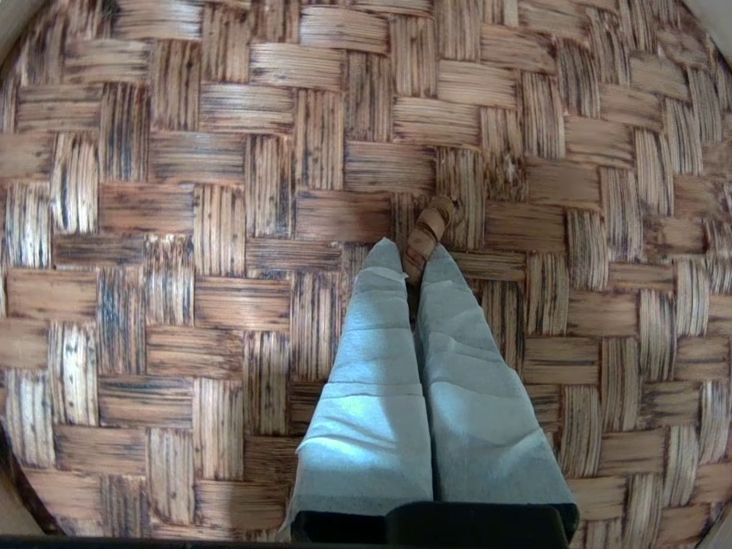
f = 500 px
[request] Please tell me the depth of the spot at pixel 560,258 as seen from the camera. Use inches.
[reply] 5.8
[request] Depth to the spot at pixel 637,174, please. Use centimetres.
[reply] 15.3
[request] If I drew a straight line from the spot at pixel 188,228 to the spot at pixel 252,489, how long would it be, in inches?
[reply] 2.9
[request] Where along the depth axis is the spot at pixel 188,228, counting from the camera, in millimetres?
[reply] 136
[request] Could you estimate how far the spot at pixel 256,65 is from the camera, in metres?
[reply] 0.140
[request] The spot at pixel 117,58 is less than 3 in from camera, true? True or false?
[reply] False.
